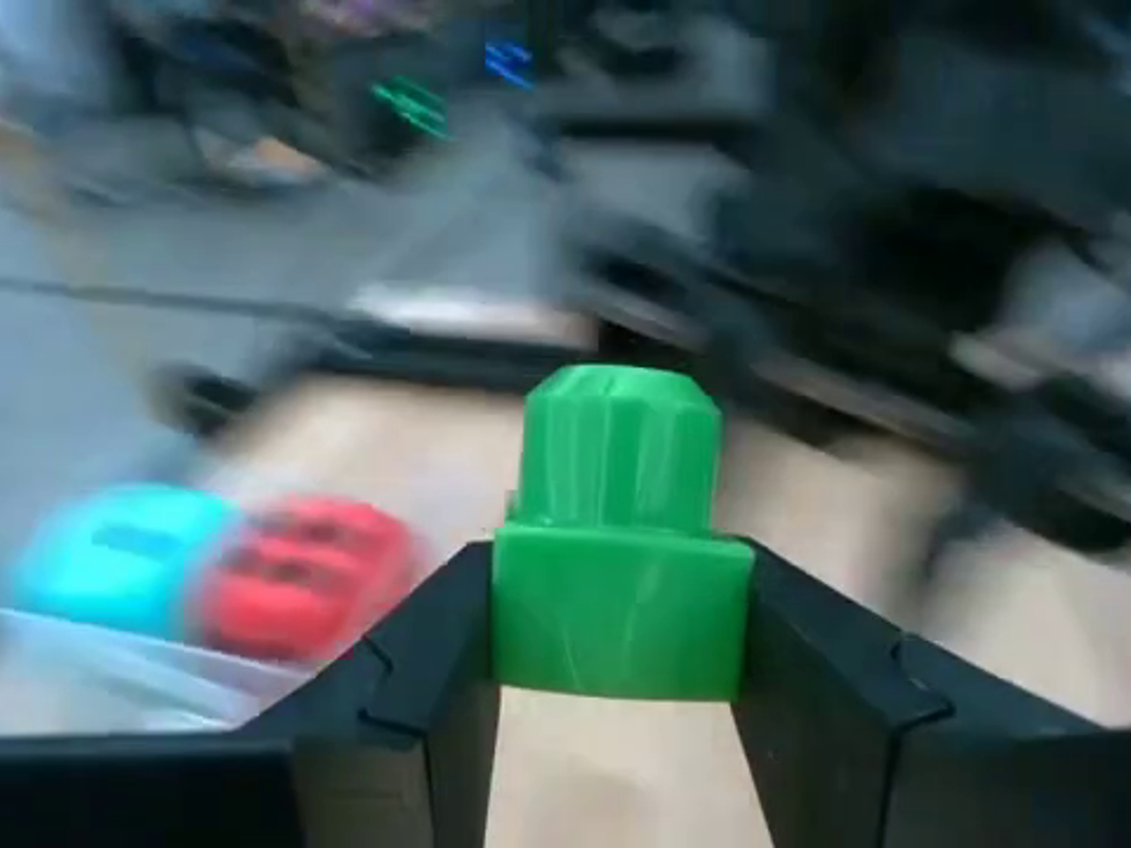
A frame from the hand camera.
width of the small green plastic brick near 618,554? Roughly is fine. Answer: 3 cm
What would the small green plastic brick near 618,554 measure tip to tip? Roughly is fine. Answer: 4 cm
